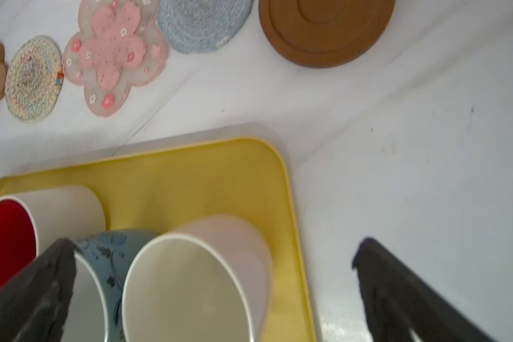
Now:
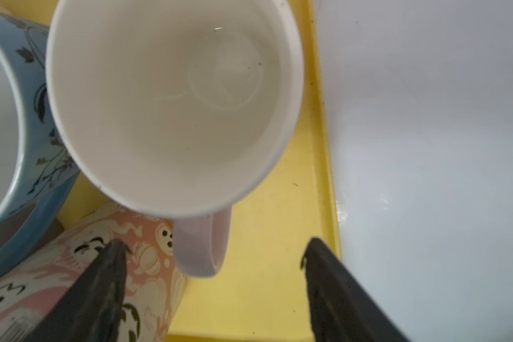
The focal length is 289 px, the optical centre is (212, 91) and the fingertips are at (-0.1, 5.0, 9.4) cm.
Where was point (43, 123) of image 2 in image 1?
[116, 327]
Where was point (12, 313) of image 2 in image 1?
out of view
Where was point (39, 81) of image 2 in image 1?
[116, 300]
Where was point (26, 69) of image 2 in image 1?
[111, 292]
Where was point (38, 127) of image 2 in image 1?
[114, 331]
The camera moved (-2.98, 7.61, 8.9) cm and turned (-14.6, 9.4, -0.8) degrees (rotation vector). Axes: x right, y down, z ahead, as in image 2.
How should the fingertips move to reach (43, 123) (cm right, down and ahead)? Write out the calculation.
Same point in image 1: (116, 327)
Lens distortion: small, but non-square pixels can throw off triangulation
Depth ≈ 10.2 cm
Right of the camera = (x - centre x) * depth / focal length = (43 - 212) * 10.2 / 289 = -6.0 cm
Down from the camera = (y - centre y) * depth / focal length = (123 - 91) * 10.2 / 289 = 1.1 cm
From the fingertips = (right, down, depth) - fingertips = (-6.0, 1.1, 10.2) - (-0.1, 5.0, 9.4) = (-5.9, -3.9, 0.8) cm
If I closed now, would that point be between the fingertips? no
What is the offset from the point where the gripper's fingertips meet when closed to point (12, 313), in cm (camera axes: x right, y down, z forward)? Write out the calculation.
Same point in image 1: out of view, so can't triangulate
Depth ≈ 10.7 cm
Right of the camera ≈ -7.4 cm
Down from the camera ≈ 7.8 cm
From the fingertips = (right, down, depth) - fingertips = (-7.4, 7.8, 10.7) - (-0.1, 5.0, 9.4) = (-7.3, 2.8, 1.3) cm
If I closed now, would that point be between the fingertips? no
